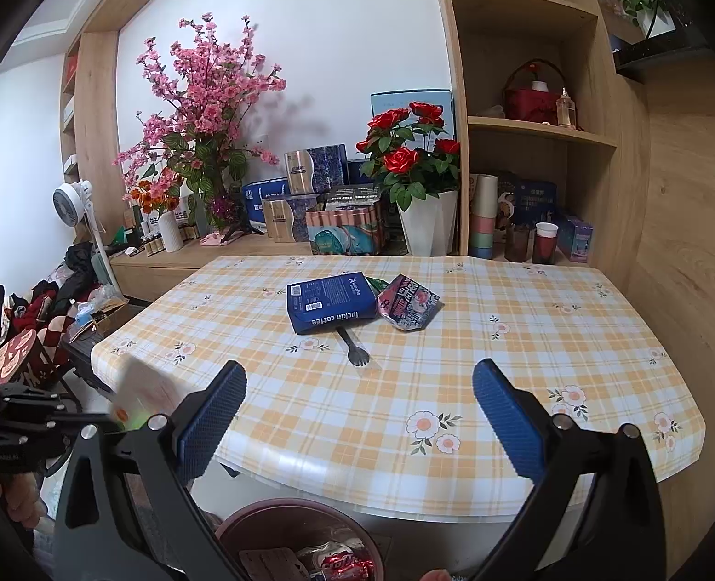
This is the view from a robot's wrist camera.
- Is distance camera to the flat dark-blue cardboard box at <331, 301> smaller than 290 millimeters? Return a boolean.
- false
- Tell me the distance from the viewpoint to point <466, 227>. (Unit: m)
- 0.645 meters
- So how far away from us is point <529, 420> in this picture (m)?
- 0.067 meters
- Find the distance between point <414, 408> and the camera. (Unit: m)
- 0.319 meters
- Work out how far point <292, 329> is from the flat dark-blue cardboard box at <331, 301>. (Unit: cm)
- 8.6 centimeters
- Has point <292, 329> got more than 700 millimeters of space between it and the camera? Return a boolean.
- false
